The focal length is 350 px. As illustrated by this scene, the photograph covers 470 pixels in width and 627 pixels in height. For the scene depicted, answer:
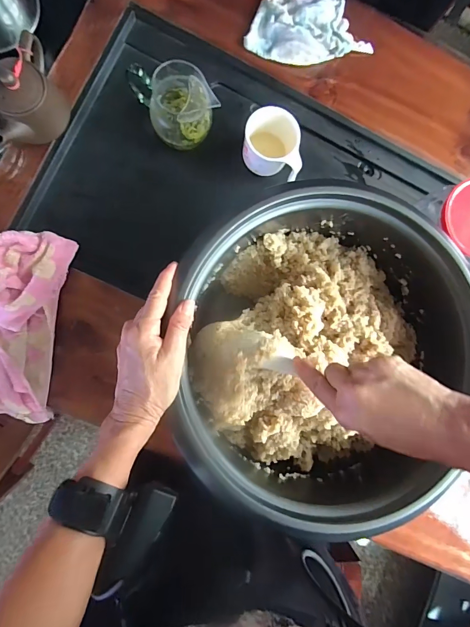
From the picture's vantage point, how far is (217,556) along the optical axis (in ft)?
1.162

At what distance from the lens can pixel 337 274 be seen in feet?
1.509

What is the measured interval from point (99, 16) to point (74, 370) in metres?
0.509

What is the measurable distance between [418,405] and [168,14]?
610 millimetres

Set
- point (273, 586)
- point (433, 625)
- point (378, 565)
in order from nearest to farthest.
point (273, 586), point (433, 625), point (378, 565)

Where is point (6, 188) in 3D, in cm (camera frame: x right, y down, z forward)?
(-31.9, -17.6, 48.9)

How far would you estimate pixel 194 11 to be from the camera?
1.654ft

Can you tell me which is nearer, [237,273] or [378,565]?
[237,273]

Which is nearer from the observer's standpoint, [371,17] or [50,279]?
[50,279]

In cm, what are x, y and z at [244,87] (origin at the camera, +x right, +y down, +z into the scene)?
(1.4, -35.1, 53.1)

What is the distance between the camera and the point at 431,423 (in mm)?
258

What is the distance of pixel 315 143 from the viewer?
552 millimetres

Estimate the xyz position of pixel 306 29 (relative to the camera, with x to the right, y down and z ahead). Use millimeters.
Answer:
(104, -415, 497)

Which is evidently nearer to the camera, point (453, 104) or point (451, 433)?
point (451, 433)

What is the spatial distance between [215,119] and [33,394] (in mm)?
476

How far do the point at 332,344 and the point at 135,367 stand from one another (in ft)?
0.771

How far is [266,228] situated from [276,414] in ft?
0.760

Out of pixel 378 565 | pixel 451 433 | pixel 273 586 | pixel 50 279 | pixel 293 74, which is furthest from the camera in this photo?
pixel 378 565

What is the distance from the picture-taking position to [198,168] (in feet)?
1.801

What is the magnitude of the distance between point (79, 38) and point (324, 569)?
73.4cm

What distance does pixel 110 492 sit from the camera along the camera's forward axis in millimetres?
294

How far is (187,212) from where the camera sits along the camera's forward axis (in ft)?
1.840

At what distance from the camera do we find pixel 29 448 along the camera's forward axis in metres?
1.021
